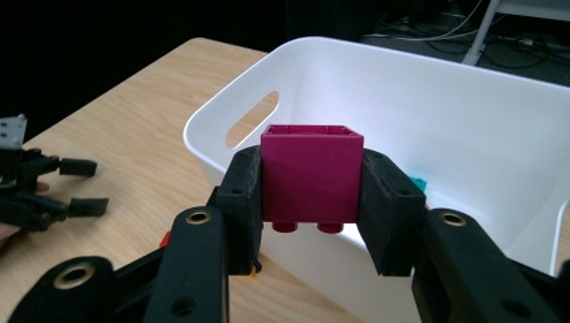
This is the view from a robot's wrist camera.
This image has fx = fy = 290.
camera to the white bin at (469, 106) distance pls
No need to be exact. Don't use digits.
two hundred forty-seven millimetres
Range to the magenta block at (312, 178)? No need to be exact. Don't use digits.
ninety-seven millimetres
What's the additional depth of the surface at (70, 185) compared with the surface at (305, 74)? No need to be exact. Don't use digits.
eighty-five millimetres
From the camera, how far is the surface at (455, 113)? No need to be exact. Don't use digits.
two hundred fifty-eight millimetres
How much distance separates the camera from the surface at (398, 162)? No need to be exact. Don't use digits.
three hundred thirty millimetres
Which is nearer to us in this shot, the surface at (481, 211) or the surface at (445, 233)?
the surface at (445, 233)
